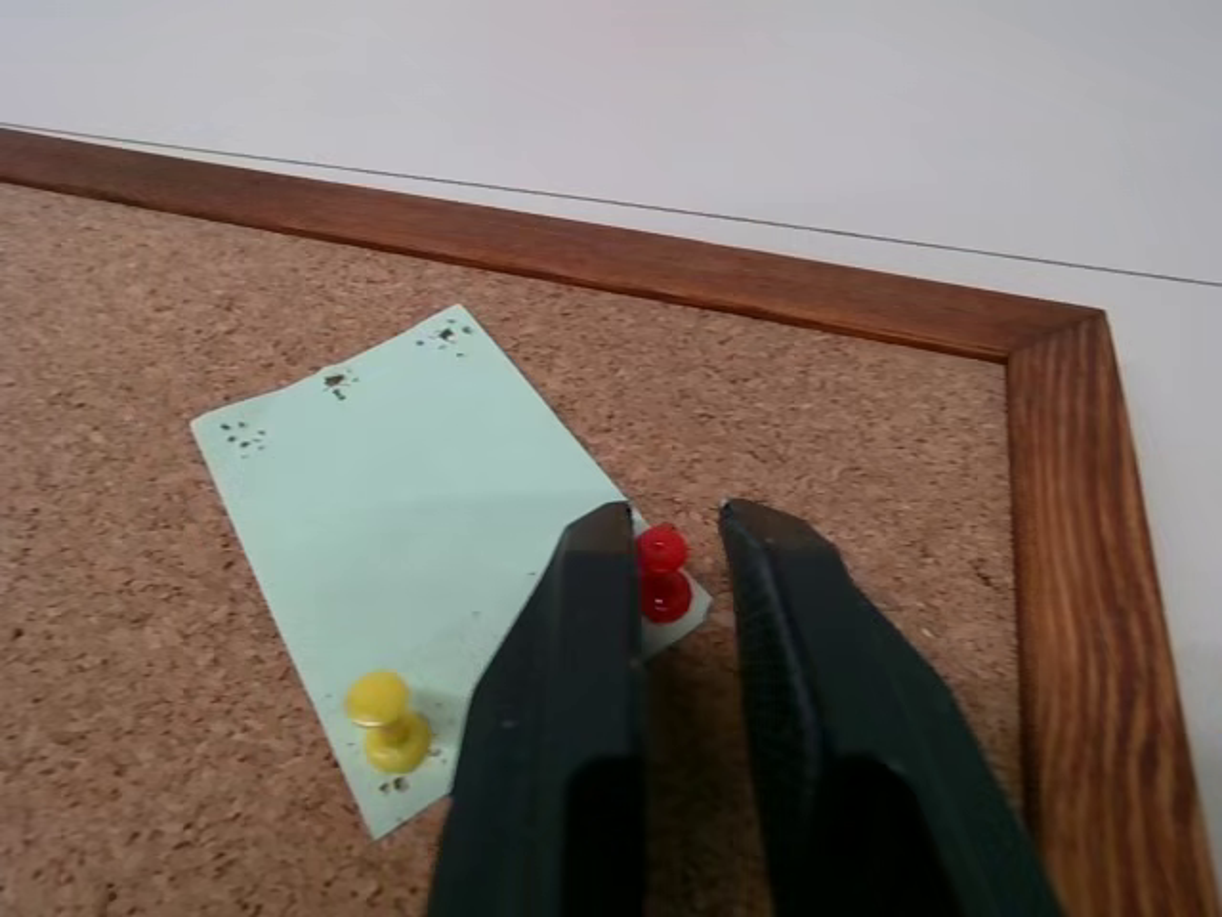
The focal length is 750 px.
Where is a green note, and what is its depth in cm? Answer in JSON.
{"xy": [430, 545], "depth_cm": 10.8}
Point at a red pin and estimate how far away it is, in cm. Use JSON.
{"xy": [659, 564], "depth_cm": 9.3}
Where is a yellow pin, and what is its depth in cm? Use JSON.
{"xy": [392, 719], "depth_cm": 8.2}
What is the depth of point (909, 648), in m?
0.07
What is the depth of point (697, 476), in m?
0.12
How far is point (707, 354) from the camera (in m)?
0.13
